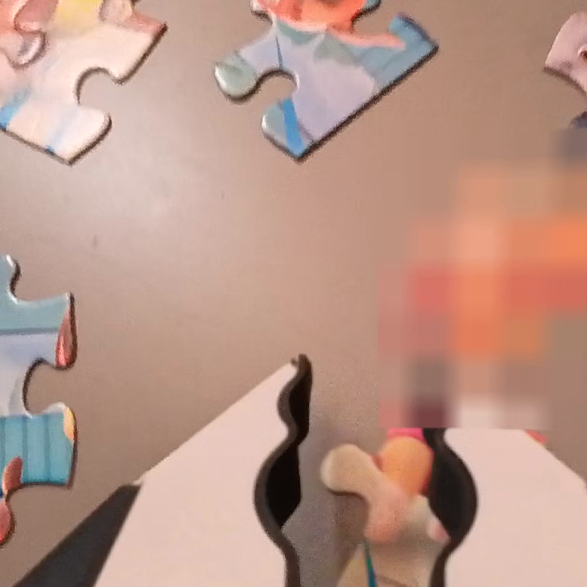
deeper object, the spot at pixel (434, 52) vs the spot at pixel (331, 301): the spot at pixel (434, 52)
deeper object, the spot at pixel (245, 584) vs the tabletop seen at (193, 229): the tabletop seen at (193, 229)
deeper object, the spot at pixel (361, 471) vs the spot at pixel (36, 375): the spot at pixel (36, 375)
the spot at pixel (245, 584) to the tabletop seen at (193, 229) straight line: 14.0 centimetres
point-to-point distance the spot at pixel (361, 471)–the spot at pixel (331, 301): 5.2 centimetres
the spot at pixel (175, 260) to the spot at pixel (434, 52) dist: 10.7 centimetres
